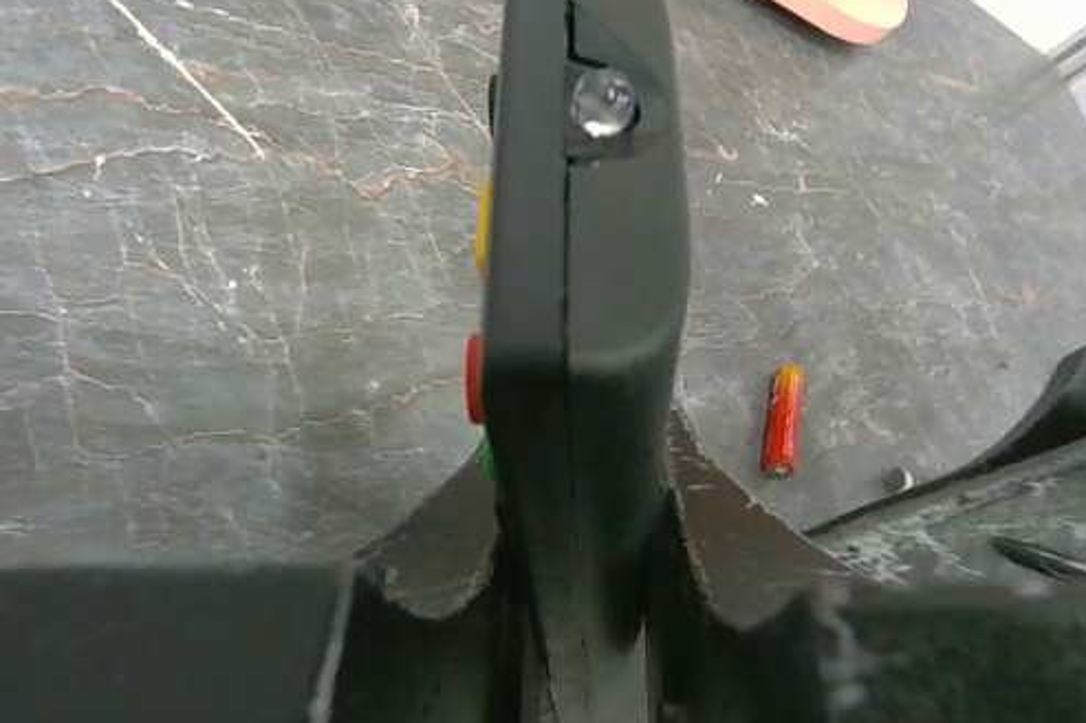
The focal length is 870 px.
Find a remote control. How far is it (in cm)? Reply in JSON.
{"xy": [582, 217], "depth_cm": 5.9}
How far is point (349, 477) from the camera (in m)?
0.201
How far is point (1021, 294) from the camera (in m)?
0.502
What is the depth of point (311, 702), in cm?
3.0
